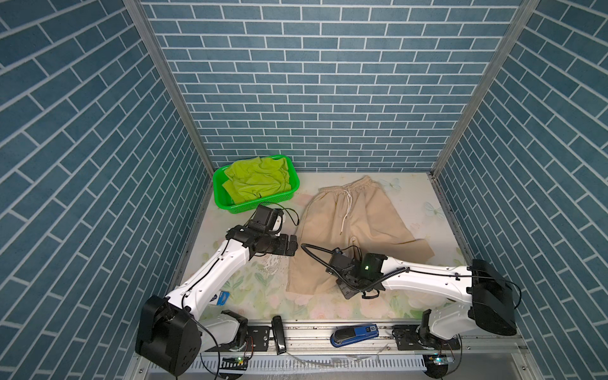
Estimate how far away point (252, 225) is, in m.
0.64
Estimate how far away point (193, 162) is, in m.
1.11
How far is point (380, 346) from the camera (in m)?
0.74
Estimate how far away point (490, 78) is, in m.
0.88
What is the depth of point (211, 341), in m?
0.54
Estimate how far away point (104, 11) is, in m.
0.64
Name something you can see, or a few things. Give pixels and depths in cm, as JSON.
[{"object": "blue black stapler", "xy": [342, 337], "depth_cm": 70.5}, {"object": "black remote-like device", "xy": [277, 327], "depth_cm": 75.0}]
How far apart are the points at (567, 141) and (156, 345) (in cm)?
105.1
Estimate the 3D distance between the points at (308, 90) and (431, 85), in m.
0.49
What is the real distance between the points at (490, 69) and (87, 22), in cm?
125.1
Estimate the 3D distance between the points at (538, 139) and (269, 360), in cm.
105.4
